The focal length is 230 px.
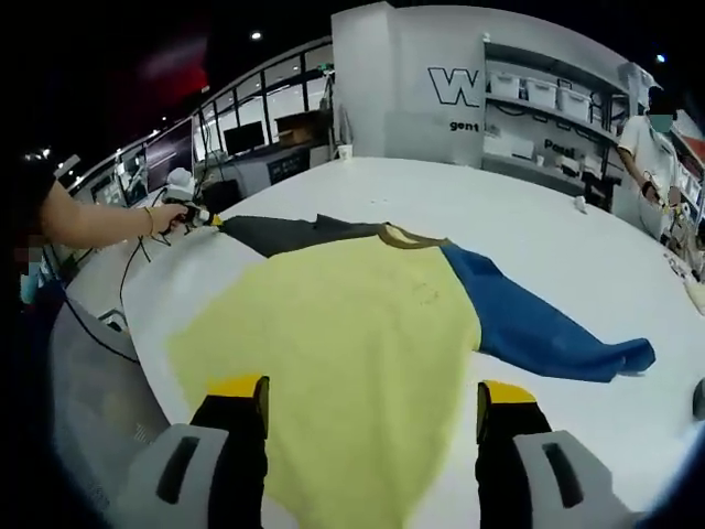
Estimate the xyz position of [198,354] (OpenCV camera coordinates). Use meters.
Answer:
(-0.219, 0.107, 0.236)

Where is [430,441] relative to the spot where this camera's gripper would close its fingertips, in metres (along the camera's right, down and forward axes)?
(0.046, 0.089, 0.028)

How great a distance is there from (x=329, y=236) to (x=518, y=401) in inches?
15.80

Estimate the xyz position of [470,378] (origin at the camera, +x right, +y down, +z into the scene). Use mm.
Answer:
(109, 107, 201)

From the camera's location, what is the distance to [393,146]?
1400 millimetres

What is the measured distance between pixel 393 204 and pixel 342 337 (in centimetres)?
39.7

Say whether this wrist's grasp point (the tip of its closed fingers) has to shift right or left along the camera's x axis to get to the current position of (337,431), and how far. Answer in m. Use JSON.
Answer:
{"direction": "left", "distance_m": 0.035}

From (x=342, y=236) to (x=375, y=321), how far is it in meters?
0.208

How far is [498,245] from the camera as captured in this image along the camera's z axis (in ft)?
1.268

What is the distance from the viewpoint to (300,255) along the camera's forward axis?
391 mm

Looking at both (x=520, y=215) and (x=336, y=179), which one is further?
(x=336, y=179)

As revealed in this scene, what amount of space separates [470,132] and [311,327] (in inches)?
104.58

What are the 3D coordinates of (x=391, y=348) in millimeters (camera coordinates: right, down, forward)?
(29, 80, 239)

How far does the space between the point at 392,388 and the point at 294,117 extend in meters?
3.876

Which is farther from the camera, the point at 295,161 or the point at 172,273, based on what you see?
the point at 295,161

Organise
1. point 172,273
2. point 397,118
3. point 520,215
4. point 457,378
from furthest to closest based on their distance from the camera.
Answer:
point 397,118 → point 520,215 → point 172,273 → point 457,378

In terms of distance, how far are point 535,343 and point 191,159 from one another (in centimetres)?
99.0

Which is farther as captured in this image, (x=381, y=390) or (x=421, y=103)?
(x=421, y=103)

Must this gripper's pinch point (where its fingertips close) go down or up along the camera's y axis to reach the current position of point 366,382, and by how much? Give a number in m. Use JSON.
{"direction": "down", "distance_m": 0.052}

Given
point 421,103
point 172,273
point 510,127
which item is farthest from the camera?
point 421,103

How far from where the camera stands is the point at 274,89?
2947 mm

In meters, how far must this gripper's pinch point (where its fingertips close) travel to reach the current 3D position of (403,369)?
0.103

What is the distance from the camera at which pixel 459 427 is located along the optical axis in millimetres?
163

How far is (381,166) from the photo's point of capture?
89.9 cm

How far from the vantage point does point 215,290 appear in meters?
0.340

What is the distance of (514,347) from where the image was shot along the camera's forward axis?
0.214 meters

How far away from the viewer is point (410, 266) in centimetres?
34.3
